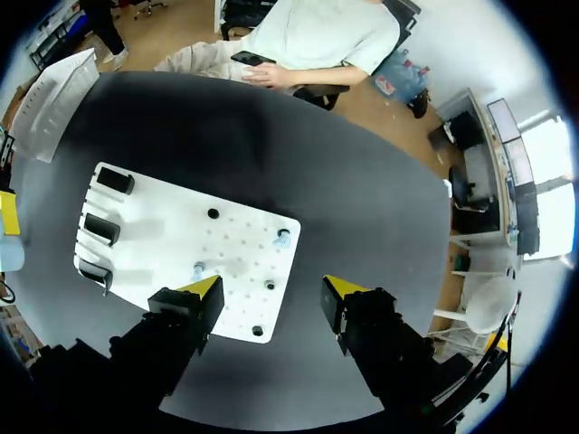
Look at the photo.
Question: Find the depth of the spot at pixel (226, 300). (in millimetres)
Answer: 193

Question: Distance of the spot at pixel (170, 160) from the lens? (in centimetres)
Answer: 20.8

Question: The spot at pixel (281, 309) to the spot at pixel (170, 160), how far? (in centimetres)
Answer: 23.1

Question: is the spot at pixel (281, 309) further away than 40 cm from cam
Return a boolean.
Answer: false

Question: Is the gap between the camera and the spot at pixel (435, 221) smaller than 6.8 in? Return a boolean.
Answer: false

